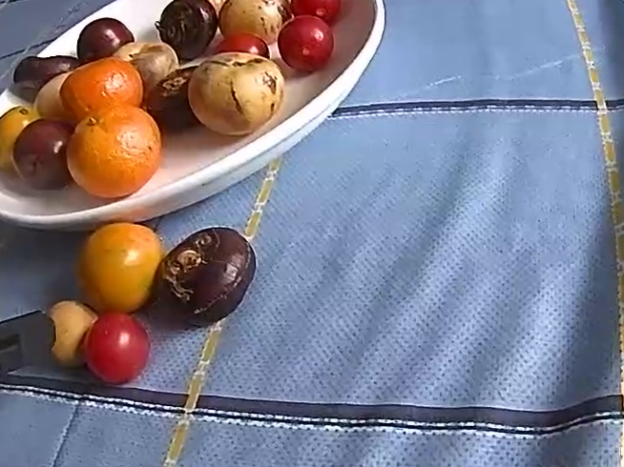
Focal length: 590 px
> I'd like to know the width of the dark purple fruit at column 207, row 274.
About 4.1 cm.
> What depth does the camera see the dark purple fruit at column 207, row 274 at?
About 22.1 cm.
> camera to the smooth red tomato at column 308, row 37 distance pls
About 28.2 cm.
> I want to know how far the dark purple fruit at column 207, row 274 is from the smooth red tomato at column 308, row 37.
About 14.8 cm.
